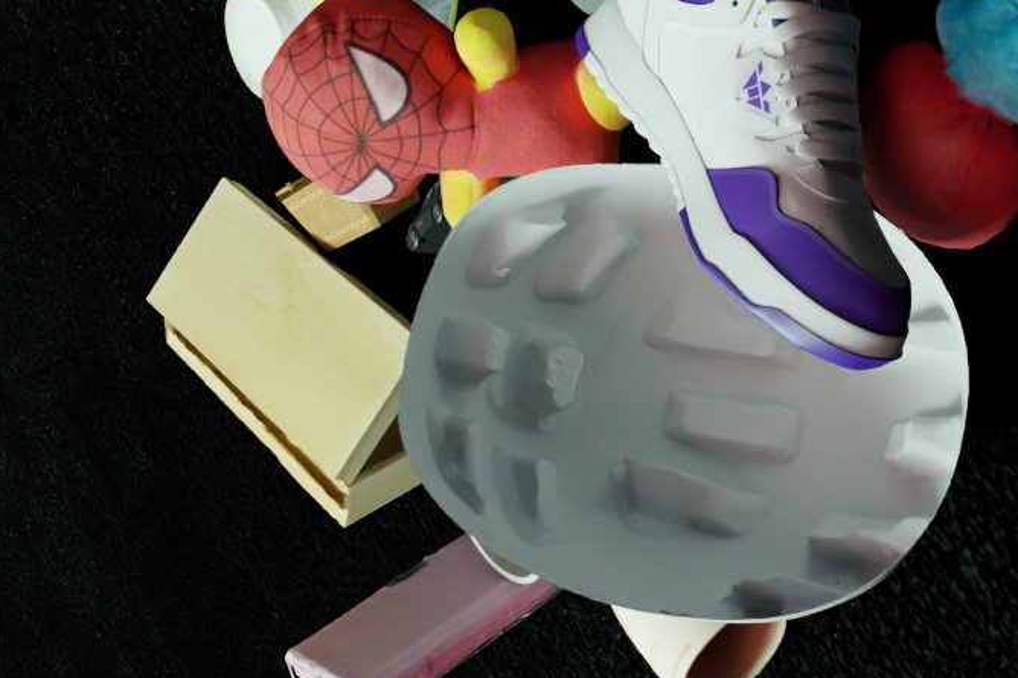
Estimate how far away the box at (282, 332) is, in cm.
109.9
